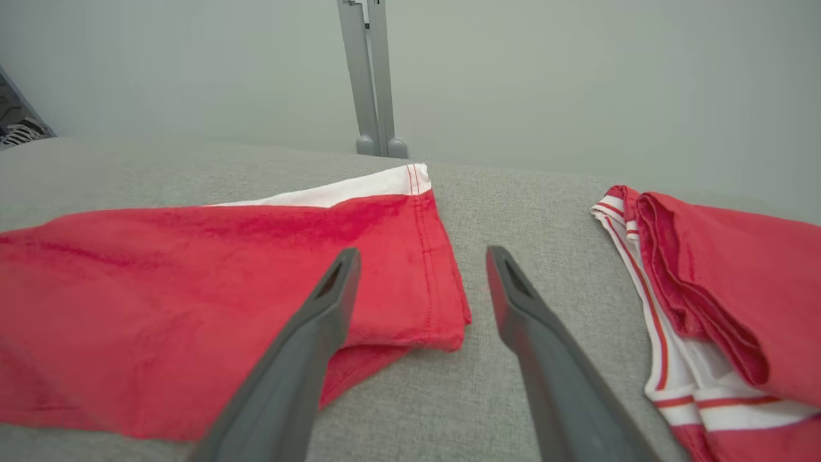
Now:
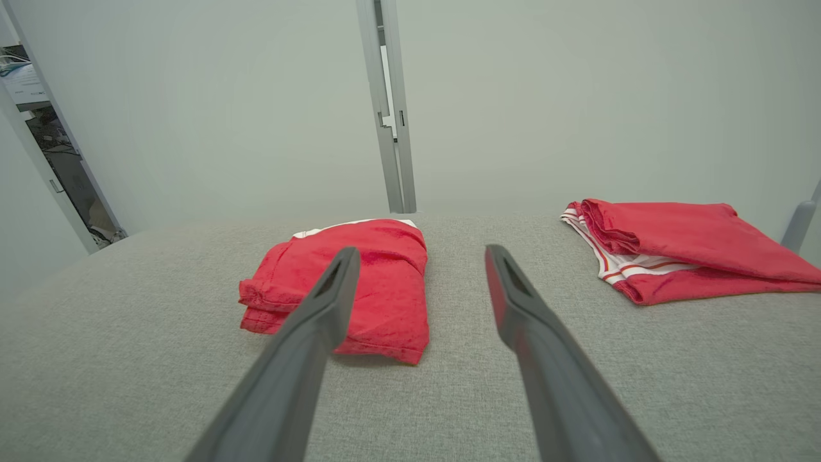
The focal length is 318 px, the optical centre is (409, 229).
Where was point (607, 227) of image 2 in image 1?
[683, 272]
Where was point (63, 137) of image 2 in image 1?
out of view
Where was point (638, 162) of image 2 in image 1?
[713, 104]
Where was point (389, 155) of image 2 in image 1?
[357, 47]
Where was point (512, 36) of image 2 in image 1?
out of view
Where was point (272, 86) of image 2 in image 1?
out of view
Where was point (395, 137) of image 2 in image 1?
[367, 22]
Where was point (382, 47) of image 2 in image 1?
out of view
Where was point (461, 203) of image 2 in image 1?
[453, 130]
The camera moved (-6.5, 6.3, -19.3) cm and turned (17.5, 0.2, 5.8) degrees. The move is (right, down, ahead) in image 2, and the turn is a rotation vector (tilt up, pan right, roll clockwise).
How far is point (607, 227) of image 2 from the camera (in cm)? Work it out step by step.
Match in image 1: (683, 272)
Lens distortion: small
With the camera's turn undone = (683, 272) rotated by (-17.5, -0.2, -5.8) degrees = (711, 346)
Disparity in y = 346 - 227 = 119 px
Pixels from centre = 346 - 229 = 117 px
Depth = (focal length * move down - pixels from centre * move ahead) / disparity = (318 * 6.3 - 117 * (-19.3)) / 119 = (2003.4 - (-2258.1)) / 119 = 4261.5 / 119 = 35.8 cm
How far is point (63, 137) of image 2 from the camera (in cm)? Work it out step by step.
Match in image 1: out of view, so can't triangulate
Estimated depth: about 97.3 cm
